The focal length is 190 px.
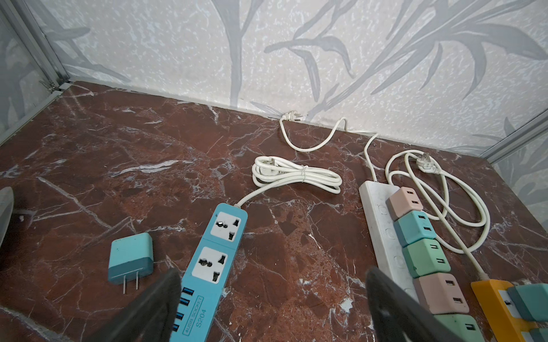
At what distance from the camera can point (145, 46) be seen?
40.6 centimetres

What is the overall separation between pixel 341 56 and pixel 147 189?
45.3 centimetres

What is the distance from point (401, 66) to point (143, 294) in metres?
0.562

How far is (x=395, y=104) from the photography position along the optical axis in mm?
502

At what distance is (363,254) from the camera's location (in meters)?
0.325

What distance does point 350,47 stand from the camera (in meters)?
0.407

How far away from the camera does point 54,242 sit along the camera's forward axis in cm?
24.6

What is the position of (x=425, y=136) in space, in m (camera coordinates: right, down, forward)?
(0.458, -0.095, 0.579)

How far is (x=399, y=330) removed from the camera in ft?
0.246

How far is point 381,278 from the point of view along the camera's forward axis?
0.083 meters

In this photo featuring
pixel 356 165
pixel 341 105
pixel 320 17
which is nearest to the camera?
pixel 320 17

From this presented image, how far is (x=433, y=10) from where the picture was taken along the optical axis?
36.1 centimetres

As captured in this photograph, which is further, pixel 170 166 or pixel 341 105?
pixel 341 105

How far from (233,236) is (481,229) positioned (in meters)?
0.531

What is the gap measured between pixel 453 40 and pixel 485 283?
433mm

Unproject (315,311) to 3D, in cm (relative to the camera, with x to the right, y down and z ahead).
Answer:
(5.8, 18.1, 26.3)
